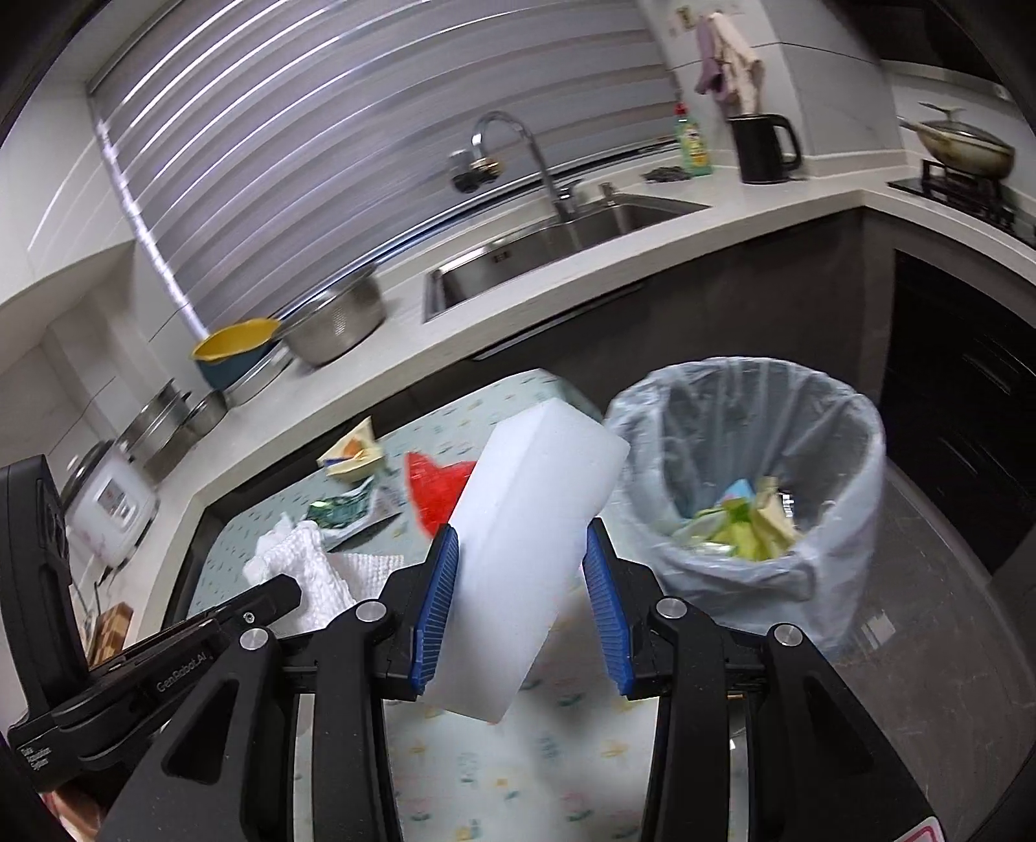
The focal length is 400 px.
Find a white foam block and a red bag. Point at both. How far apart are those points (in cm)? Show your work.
White foam block: pixel (544, 475), depth ≈ 12.2 cm
Red bag: pixel (437, 486), depth ≈ 30.0 cm
Difference across the image ≈ 7.6 cm
Depth difference = 30.0 − 12.2 = 17.8 cm
Straight-line distance = √(difference across the image² + depth difference²) = √(7.6² + 17.8²) = 19.4 cm
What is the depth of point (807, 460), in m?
0.36
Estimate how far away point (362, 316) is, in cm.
70.9
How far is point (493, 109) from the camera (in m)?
0.82
